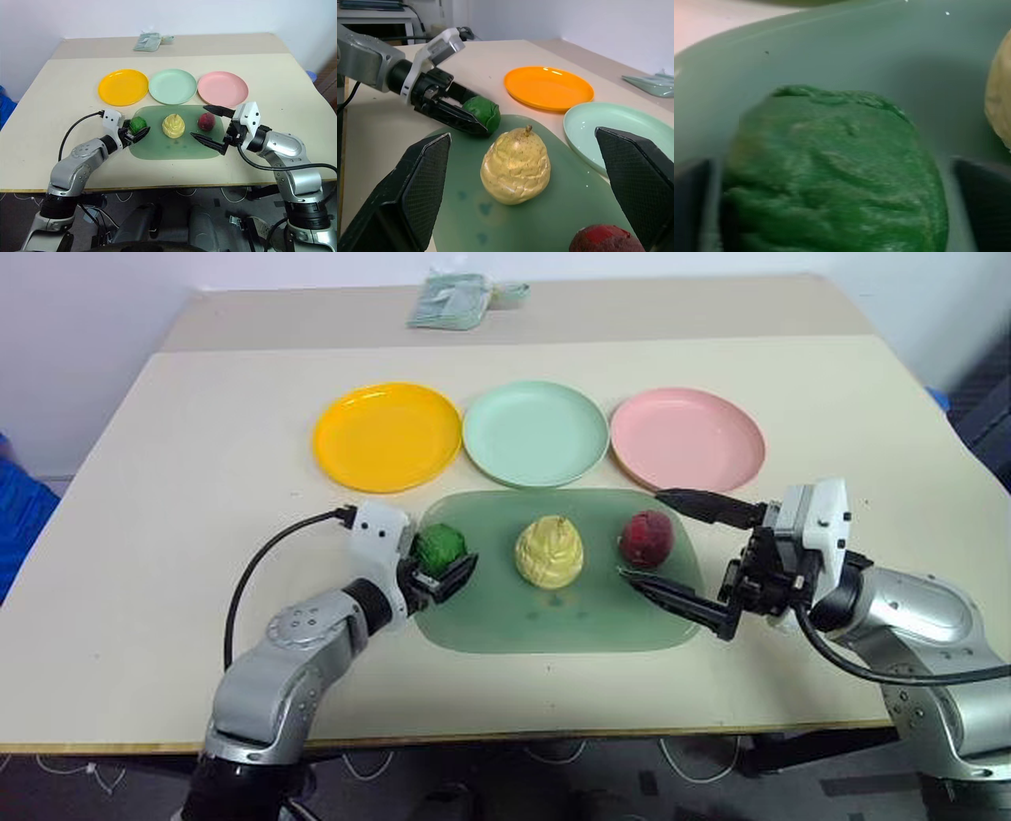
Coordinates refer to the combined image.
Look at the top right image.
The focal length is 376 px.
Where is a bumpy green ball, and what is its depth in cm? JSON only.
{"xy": [833, 202], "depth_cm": 7.5}
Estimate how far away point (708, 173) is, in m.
0.10
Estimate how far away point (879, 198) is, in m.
0.08
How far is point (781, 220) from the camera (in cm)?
7.4
